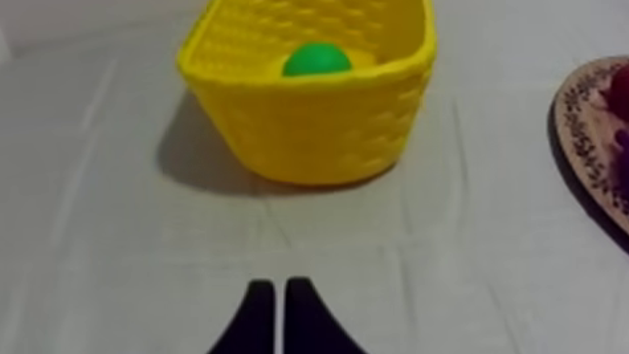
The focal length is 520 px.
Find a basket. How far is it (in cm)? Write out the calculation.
Position in the image: (325, 134)
Edges: (179, 70), (432, 70)
Span in pixels = 432 - 179 = 253 px
Real span ≈ 18.0 cm
Depth = focal length · real span / span in pixels = 520 · 18.0 / 253 = 37.0 cm
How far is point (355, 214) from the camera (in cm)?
38.8
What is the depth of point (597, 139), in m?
0.393
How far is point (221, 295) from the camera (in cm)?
35.0
